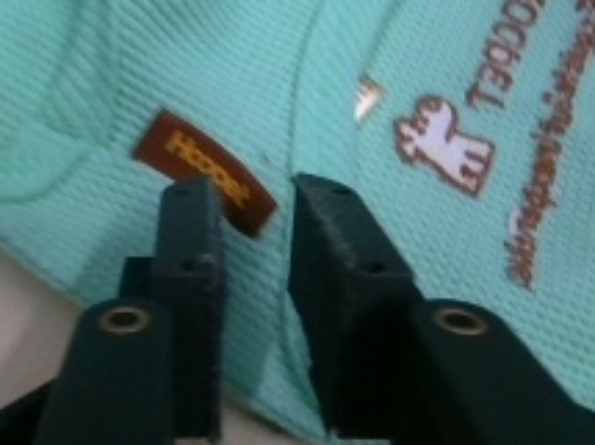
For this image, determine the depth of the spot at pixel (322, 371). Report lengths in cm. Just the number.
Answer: 8.4
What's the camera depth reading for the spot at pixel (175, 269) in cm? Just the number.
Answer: 7.5
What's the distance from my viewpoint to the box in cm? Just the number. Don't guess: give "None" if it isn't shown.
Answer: None
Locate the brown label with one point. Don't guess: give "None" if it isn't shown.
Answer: (203, 169)
